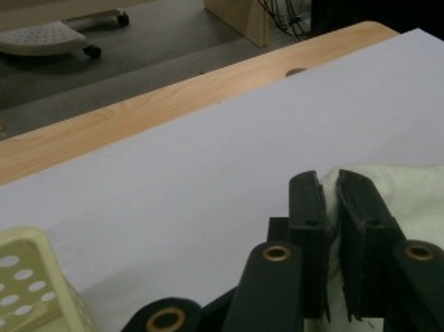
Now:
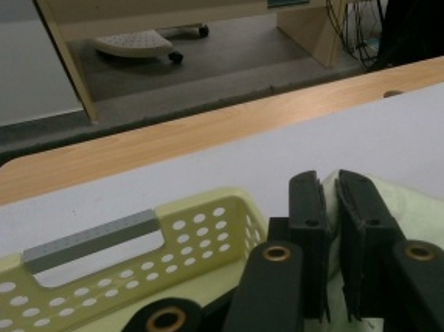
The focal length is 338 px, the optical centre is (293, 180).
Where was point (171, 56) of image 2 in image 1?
[87, 51]
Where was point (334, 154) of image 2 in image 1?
[217, 151]
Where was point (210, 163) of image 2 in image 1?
[61, 182]
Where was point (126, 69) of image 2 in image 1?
[35, 69]
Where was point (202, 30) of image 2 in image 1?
[121, 18]
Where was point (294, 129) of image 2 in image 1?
[171, 127]
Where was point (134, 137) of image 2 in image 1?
out of view
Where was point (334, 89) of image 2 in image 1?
[230, 73]
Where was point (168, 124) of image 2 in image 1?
[19, 138]
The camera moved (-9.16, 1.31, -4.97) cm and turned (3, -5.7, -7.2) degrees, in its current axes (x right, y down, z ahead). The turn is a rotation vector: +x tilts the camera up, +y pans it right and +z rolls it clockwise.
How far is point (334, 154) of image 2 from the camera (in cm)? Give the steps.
Match in image 1: (217, 151)
Lens distortion: small
With the camera's turn undone = (217, 151) rotated by (-3, 5.7, 7.2) degrees = (255, 162)
Disparity in x = 255 − 334 = -79 px
Pixels from centre = 255 − 293 = -38 px
Depth = (focal length × move right − pixels from centre × move ahead) ÷ disparity = (338 × (-9.16) − (-38) × (-4.97)) ÷ (-79) = (-3096.08 − 188.86) ÷ (-79) = -3284.94 ÷ (-79) = 41.6 cm
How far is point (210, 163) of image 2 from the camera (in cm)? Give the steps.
Match in image 1: (61, 182)
Lens distortion: small
With the camera's turn undone = (61, 182) rotated by (-3, 5.7, 7.2) degrees = (108, 174)
Disparity in x = 108 − 210 = -102 px
Pixels from centre = 108 − 293 = -185 px
Depth = (focal length × move right − pixels from centre × move ahead) ÷ disparity = (338 × (-9.16) − (-185) × (-4.97)) ÷ (-102) = (-3096.08 − 919.45) ÷ (-102) = -4015.53 ÷ (-102) = 39.4 cm
